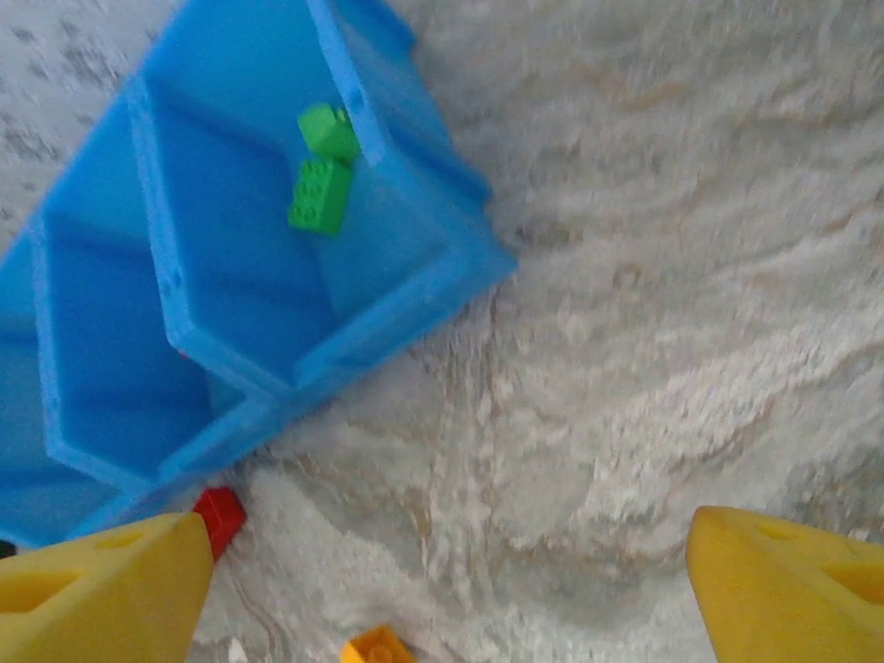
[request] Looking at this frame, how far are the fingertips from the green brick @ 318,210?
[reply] 30.8 cm.
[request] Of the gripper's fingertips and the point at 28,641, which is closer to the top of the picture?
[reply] The gripper's fingertips.
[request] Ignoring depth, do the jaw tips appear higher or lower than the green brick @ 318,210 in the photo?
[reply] Lower.
